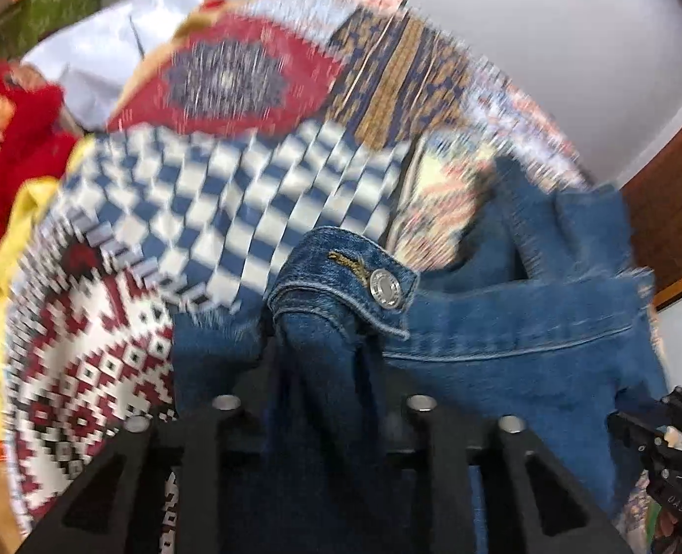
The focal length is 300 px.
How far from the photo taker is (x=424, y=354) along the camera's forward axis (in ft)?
0.46

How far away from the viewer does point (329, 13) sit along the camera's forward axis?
0.28 meters

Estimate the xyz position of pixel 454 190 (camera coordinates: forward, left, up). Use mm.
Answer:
(198, -80, 60)

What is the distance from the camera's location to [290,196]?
0.16 m

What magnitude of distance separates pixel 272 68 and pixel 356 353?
274 mm

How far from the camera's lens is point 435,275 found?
0.590 feet

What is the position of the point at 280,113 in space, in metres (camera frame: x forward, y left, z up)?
(0.238, 0.053, 0.145)

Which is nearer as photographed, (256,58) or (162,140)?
(162,140)

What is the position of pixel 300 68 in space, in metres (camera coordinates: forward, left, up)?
(0.251, 0.038, 0.210)

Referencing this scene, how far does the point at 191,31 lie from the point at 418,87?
0.27 m

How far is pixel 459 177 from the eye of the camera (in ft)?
0.67

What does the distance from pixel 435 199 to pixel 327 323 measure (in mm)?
131

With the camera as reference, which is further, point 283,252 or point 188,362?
point 283,252

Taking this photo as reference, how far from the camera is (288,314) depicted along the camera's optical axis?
0.10 metres

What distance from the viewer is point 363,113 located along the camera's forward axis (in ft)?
0.84

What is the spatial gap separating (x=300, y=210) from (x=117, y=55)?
46.3 cm

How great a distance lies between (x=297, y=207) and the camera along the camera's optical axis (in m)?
0.17

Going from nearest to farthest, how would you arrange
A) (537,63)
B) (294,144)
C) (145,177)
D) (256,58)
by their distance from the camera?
(145,177) < (294,144) < (256,58) < (537,63)

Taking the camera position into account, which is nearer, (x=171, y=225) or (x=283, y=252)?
(x=171, y=225)

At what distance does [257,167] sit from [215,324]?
8.8 cm

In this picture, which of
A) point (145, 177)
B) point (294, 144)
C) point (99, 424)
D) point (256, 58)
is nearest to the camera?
point (99, 424)

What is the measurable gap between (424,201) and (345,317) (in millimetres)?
118

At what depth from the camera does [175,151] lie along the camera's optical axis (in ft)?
0.47
